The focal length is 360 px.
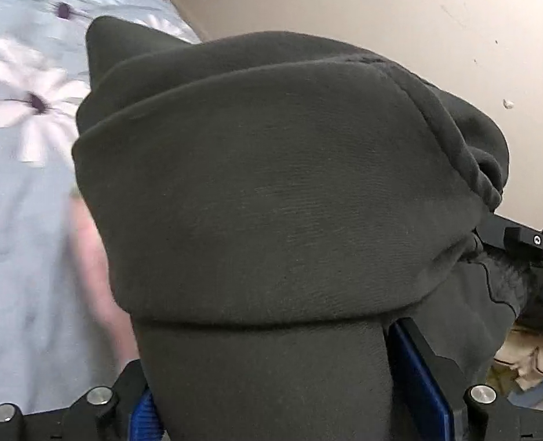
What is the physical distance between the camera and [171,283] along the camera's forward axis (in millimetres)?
85

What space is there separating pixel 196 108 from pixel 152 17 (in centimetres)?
71.5

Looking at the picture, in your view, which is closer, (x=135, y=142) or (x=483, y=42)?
(x=135, y=142)

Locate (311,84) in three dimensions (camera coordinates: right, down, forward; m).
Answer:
(0.010, -0.034, 0.086)

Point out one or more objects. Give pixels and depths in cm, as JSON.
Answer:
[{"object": "folded dark trousers", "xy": [276, 215], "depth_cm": 8.5}]

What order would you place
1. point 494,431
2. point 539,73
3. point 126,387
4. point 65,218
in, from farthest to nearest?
point 539,73
point 65,218
point 126,387
point 494,431

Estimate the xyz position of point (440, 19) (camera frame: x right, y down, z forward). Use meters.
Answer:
(0.691, -0.841, 1.191)

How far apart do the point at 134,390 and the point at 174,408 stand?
0.012m

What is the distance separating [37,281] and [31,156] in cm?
14.6

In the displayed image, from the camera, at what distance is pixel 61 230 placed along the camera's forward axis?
1.076 ft

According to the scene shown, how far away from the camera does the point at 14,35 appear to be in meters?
0.367

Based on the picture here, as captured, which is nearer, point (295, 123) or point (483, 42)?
point (295, 123)

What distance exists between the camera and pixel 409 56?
4.282ft

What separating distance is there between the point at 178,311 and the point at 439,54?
1.531 m

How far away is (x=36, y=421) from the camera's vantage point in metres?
0.068

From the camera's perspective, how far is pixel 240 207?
8.5 centimetres

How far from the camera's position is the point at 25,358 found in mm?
250

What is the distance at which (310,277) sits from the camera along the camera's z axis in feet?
0.274
